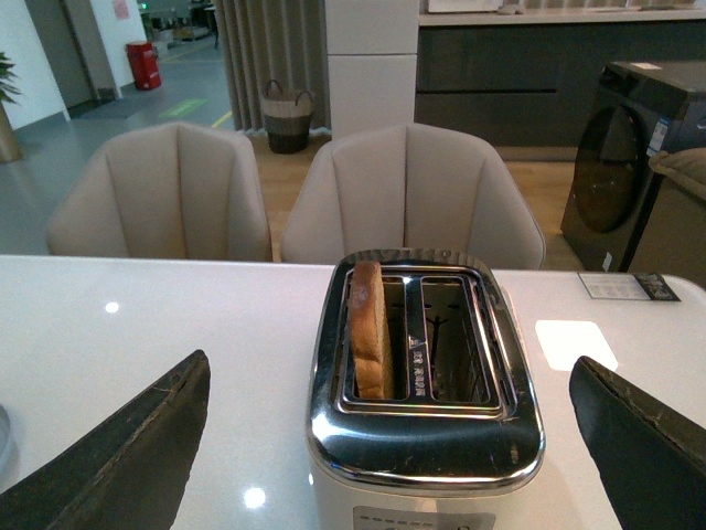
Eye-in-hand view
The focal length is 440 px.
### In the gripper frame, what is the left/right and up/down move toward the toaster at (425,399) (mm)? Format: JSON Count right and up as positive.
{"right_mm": 39, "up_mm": -147}

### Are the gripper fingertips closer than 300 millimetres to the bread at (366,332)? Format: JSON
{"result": true}

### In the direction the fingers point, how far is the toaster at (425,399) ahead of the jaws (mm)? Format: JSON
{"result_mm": 130}

